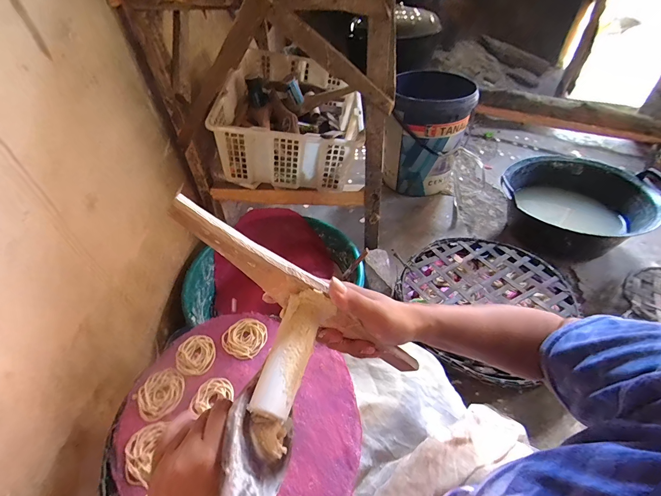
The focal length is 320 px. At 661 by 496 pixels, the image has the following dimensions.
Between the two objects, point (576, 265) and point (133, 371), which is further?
point (576, 265)

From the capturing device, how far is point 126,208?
657 millimetres

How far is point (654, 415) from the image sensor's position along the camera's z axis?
8.83 inches

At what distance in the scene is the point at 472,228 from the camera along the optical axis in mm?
1188

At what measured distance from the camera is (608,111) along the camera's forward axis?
1569 millimetres

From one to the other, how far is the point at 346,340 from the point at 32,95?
0.557 meters

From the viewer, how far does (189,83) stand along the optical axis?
74.8cm

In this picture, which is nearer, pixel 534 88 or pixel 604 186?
pixel 604 186

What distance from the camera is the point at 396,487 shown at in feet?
1.574

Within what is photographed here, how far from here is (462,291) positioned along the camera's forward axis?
87.5cm

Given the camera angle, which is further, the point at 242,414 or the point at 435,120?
the point at 435,120

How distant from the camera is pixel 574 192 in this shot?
3.738ft

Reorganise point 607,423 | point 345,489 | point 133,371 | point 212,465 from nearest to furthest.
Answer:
point 212,465 < point 607,423 < point 345,489 < point 133,371

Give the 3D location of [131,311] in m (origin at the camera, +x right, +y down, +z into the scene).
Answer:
(-0.404, 0.130, 0.656)

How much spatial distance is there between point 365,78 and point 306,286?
0.546 meters

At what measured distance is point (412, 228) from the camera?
1.163 meters

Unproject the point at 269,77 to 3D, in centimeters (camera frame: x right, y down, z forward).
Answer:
(-20.6, -57.5, 108.7)

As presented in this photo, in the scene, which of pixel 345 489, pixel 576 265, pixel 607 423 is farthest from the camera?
pixel 576 265

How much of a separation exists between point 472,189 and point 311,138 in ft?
2.848

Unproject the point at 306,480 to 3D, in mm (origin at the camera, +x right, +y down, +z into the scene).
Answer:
(-32, 305, 424)

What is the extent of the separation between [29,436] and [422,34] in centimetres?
227.0

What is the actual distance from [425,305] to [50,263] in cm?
54.2

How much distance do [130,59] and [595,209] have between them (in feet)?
4.667
